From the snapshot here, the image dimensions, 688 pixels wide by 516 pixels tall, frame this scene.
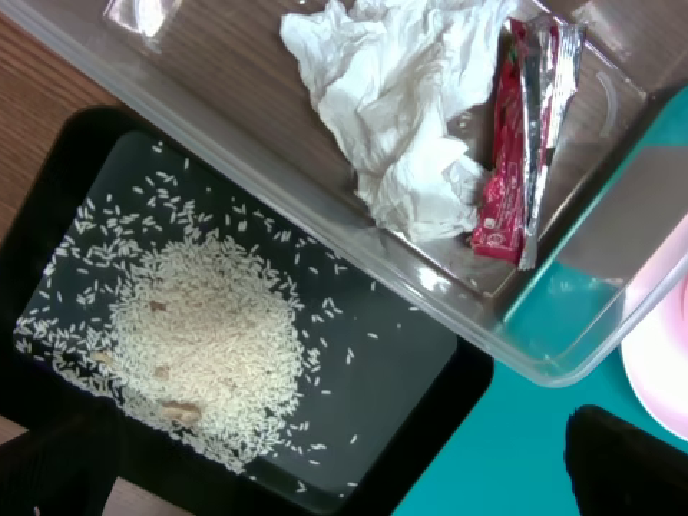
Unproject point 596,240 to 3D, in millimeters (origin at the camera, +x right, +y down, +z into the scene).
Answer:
(140, -10, 255)

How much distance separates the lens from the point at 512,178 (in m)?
0.25

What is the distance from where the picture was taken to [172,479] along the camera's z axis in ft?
0.99

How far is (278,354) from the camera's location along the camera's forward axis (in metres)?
0.30

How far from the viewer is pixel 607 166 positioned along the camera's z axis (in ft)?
0.93

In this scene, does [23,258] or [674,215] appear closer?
[674,215]

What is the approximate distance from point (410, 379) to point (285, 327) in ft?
0.29

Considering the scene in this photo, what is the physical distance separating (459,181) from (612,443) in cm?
20.3

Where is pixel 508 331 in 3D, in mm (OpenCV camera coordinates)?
(91, 41, 256)

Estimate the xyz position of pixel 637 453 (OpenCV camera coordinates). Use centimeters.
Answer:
(4.7, 3.1, 7.3)

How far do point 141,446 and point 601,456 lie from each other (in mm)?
299

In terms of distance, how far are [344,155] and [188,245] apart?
11.0 centimetres

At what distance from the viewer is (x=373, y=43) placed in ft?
0.80

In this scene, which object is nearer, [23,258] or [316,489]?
[23,258]

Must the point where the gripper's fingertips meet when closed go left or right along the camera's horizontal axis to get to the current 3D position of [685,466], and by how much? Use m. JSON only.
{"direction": "right", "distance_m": 0.050}

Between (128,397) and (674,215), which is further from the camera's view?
(128,397)

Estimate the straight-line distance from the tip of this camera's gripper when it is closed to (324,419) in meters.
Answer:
0.23

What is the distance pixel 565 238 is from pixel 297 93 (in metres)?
0.18

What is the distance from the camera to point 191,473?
309 mm

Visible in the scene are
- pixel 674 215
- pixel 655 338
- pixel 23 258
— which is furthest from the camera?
pixel 655 338

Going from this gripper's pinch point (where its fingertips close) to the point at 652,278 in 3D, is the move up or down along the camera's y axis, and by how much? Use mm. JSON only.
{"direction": "up", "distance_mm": 25}

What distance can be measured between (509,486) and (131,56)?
0.37 metres

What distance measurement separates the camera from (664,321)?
0.974 feet

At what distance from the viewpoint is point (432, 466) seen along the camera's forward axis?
0.32m

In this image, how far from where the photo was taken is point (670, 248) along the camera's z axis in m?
0.20

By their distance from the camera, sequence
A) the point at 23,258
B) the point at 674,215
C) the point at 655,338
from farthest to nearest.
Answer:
the point at 655,338
the point at 23,258
the point at 674,215

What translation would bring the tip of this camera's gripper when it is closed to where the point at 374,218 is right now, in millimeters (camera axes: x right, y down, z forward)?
(18, -57, 172)
